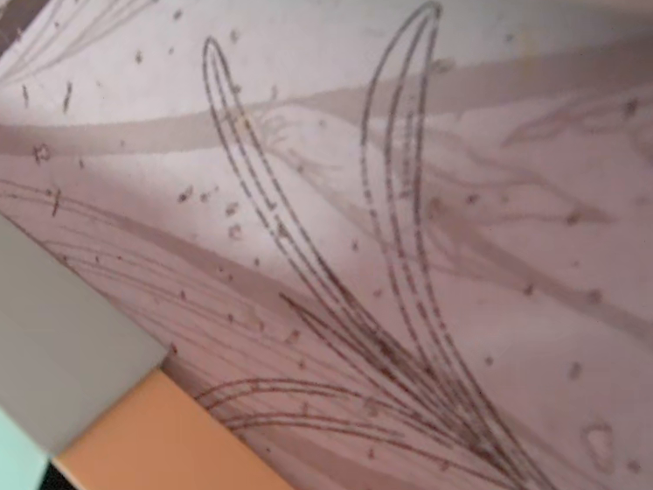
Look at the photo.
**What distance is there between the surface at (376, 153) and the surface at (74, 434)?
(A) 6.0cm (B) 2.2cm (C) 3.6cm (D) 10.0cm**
A

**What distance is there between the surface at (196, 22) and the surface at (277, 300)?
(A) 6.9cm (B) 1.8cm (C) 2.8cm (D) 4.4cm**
D

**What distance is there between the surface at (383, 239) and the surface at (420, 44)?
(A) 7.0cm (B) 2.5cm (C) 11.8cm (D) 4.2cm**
B

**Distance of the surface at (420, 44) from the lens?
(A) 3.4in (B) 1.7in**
A

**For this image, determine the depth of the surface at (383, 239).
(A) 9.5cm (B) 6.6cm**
A

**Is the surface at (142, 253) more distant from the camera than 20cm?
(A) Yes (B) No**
B

